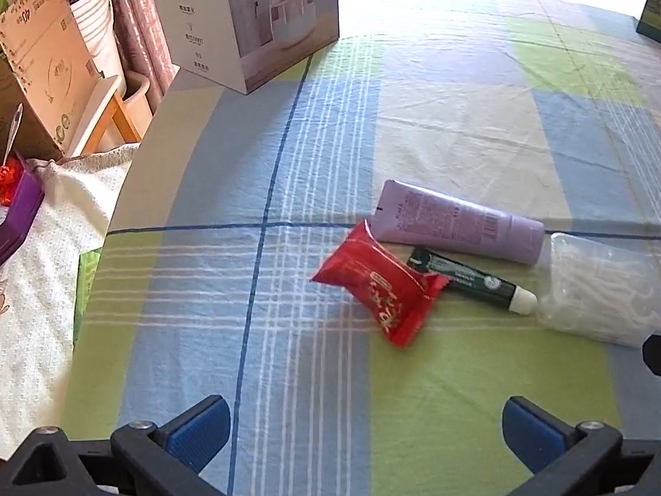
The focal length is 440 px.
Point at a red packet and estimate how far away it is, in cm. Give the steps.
Pixel: (399, 296)
Edge pixels: (335, 250), (426, 315)
Apparent span = sqrt((426 - 335)^2 + (315 - 250)^2) = 112 px
True span: about 6.3 cm
Distance = focal length * true span / apparent span = 440 * 6.3 / 112 = 24.8 cm
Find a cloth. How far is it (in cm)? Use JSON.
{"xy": [18, 311], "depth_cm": 56.6}
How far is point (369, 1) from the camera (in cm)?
46.0
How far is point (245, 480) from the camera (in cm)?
20.7
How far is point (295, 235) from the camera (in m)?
0.283
